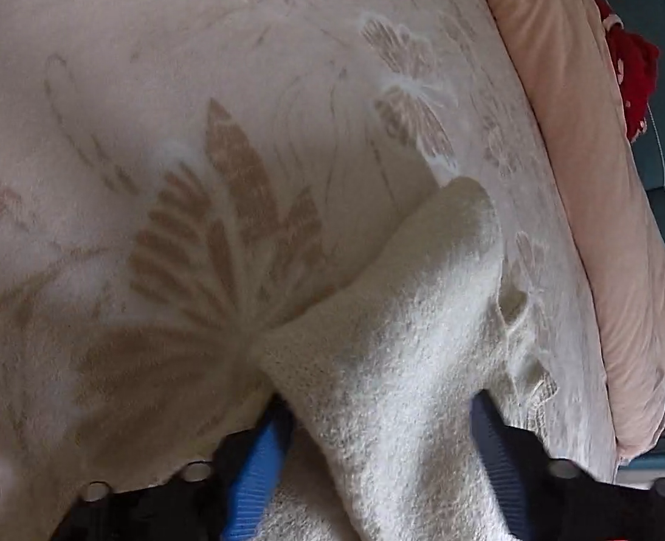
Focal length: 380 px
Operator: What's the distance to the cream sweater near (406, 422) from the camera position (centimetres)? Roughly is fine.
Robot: 15cm
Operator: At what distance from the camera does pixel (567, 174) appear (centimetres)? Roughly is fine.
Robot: 57cm
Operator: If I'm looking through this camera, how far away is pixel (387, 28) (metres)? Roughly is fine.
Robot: 0.22m
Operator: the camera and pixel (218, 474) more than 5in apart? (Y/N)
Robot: N
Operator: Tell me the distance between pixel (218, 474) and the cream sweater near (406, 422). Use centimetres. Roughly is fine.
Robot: 10cm
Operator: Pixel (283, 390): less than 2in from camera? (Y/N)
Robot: N
